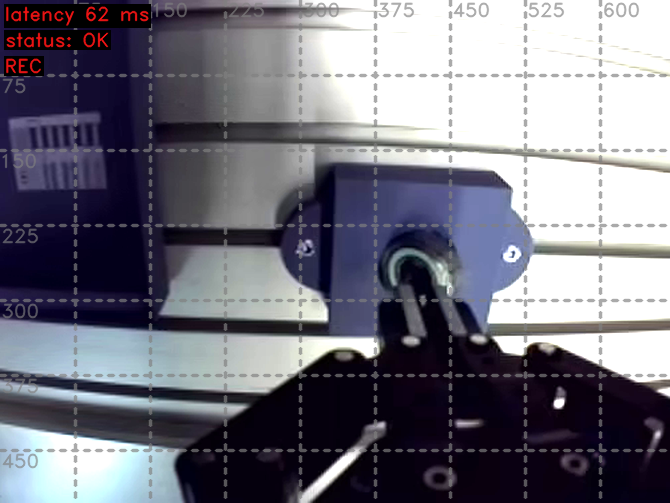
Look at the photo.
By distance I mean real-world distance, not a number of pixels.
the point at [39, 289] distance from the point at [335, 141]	15.5 cm
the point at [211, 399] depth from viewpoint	28.2 cm
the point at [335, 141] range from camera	22.1 cm
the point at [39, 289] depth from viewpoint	21.5 cm
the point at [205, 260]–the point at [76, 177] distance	7.4 cm
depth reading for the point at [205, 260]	24.2 cm
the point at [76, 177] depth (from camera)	21.3 cm
